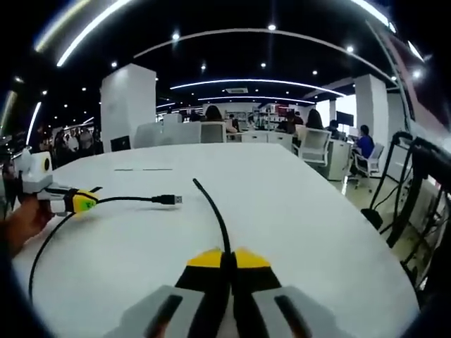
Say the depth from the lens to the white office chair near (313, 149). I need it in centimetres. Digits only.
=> 188.4
